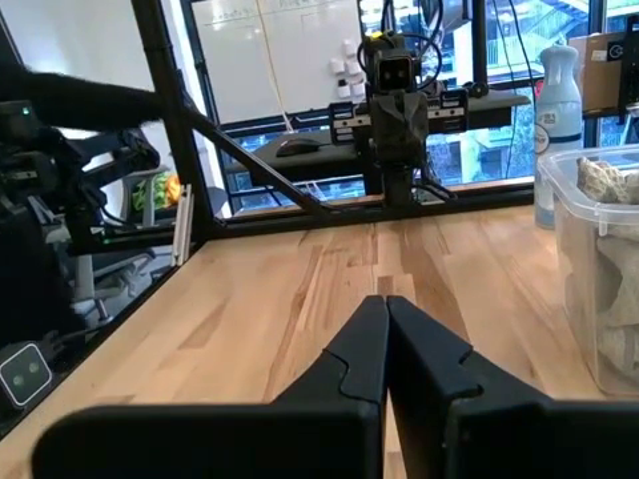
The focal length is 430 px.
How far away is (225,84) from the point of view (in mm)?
3269

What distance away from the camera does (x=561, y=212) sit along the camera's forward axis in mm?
348

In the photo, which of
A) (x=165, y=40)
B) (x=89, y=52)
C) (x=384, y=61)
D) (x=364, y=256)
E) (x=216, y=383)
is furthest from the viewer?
(x=89, y=52)

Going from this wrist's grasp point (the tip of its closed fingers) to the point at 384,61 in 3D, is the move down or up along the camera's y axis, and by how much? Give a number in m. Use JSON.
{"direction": "up", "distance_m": 0.255}

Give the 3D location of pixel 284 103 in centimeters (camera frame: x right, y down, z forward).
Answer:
(-25.4, -100.7, 322.4)

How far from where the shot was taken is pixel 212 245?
789 mm

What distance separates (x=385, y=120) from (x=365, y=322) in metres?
0.49

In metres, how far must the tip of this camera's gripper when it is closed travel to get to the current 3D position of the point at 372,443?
0.07

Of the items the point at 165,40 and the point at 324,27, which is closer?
the point at 165,40

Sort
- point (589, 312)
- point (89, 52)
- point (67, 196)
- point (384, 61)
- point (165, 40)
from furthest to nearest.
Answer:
1. point (89, 52)
2. point (67, 196)
3. point (165, 40)
4. point (384, 61)
5. point (589, 312)

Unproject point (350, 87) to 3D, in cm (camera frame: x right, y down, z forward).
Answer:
(22.8, -108.6, 307.9)

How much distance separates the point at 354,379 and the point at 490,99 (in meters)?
1.18

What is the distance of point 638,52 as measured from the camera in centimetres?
202.1

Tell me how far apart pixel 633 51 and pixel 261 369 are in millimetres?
2514

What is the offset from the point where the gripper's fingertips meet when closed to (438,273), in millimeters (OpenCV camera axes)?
(132, 24, 427)

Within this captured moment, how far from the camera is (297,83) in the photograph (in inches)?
123.79

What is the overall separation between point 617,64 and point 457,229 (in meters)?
2.13

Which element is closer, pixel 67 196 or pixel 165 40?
pixel 165 40

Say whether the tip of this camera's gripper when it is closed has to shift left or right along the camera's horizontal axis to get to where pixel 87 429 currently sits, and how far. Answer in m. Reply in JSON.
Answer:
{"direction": "left", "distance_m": 0.037}

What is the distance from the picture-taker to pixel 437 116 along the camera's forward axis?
0.58 m

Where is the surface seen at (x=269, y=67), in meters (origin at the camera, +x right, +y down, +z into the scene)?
(-0.354, -1.241, 3.146)

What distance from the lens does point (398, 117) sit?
1.739 feet

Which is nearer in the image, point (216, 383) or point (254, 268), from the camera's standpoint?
point (216, 383)

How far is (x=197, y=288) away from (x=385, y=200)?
35.5cm

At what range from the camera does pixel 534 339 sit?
0.38 metres

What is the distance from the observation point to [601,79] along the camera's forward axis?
7.085 ft

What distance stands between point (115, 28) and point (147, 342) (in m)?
3.22
